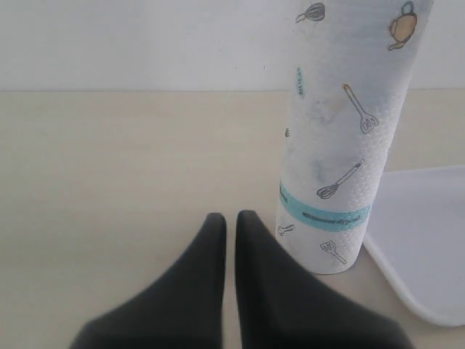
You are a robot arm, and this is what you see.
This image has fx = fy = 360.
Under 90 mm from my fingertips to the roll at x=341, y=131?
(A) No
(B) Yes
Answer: (A) No
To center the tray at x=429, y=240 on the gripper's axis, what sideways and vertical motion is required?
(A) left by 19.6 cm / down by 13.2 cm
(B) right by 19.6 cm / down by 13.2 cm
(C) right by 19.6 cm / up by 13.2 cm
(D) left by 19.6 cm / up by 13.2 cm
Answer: (B) right by 19.6 cm / down by 13.2 cm
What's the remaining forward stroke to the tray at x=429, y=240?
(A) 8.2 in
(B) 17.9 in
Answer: (A) 8.2 in
